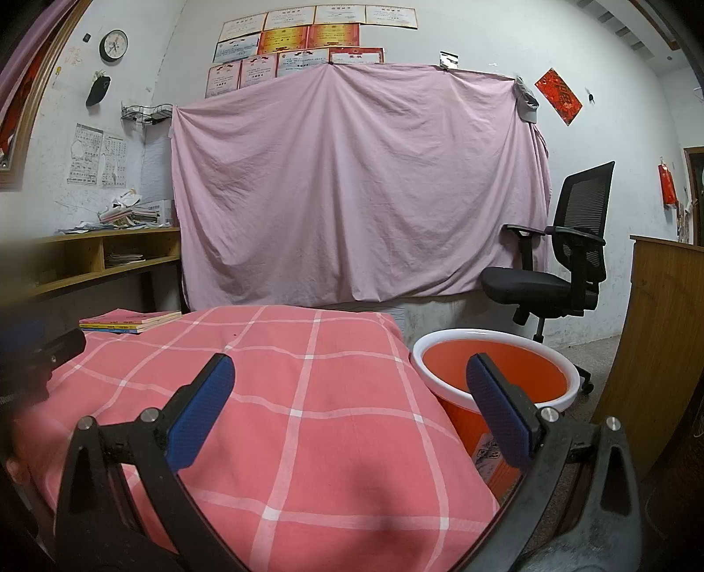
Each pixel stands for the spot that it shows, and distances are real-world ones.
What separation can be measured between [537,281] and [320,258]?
880 mm

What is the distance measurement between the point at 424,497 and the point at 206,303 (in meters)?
1.274

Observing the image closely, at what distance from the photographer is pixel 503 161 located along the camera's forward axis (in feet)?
3.504

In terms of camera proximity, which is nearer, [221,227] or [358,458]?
[358,458]

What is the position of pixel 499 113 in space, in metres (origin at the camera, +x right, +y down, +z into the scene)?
(0.790, -0.856, 1.034)

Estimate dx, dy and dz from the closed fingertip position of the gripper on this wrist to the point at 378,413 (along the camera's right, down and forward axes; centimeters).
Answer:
(2.6, 7.5, 7.6)

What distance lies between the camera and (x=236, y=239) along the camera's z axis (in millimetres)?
1152

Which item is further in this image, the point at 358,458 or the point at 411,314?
the point at 411,314

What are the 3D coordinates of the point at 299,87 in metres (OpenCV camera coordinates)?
(-0.223, -0.916, 1.042)

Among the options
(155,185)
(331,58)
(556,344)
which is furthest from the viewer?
(556,344)

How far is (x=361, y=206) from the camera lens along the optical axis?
3.673 ft

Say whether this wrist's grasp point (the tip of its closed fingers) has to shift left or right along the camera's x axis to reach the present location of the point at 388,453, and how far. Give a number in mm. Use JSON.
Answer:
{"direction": "right", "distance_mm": 29}

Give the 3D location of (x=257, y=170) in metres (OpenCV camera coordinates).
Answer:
(-0.404, -0.494, 1.113)

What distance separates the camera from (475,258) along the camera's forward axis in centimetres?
115.4

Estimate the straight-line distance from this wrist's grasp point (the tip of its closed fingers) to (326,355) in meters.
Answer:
0.187

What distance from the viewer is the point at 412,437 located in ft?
0.592

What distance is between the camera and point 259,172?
1.116m

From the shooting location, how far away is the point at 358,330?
14.63 inches

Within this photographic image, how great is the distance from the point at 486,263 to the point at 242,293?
3.808ft

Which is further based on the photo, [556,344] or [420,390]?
[556,344]

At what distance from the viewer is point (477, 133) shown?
1.060 m

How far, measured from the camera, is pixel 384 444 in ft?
0.565

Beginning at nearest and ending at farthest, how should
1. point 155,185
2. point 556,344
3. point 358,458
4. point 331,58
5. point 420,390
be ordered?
1. point 358,458
2. point 420,390
3. point 331,58
4. point 155,185
5. point 556,344

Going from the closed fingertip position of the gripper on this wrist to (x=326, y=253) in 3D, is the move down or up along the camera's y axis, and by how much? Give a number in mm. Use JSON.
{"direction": "up", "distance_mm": 148}

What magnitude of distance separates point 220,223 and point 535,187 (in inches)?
61.41

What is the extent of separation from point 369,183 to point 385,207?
0.123 metres

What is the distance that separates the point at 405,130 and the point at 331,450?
1.245m
